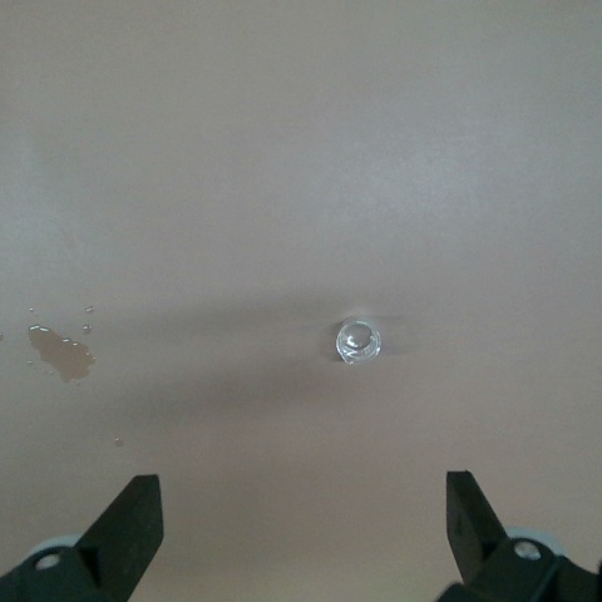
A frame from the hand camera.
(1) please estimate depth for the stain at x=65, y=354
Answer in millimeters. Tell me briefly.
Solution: The distance from the camera to the stain at x=65, y=354 is 621 millimeters.
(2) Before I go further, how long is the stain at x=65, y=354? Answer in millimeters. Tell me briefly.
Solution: The length of the stain at x=65, y=354 is about 90 millimeters.
